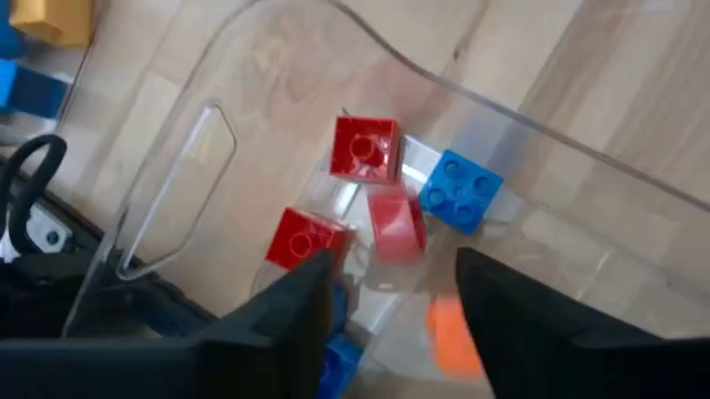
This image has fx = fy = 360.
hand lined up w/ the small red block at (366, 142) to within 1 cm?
no
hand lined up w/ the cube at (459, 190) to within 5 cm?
yes
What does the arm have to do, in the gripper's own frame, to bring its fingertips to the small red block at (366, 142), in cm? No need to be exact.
The gripper should go 1 cm to the left, 2 cm up and 9 cm forward.
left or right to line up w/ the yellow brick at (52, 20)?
I'm going with left.
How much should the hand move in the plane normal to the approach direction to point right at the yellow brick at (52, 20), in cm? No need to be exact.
The in-plane displacement from the gripper axis to the yellow brick at (52, 20) amounts to 22 cm to the left and 9 cm up.
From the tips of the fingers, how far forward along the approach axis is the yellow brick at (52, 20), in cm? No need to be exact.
17 cm more.
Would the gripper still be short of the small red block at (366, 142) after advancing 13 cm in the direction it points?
no
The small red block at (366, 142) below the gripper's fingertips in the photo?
No.
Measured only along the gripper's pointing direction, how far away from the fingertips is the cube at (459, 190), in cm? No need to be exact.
Roughly 7 cm.
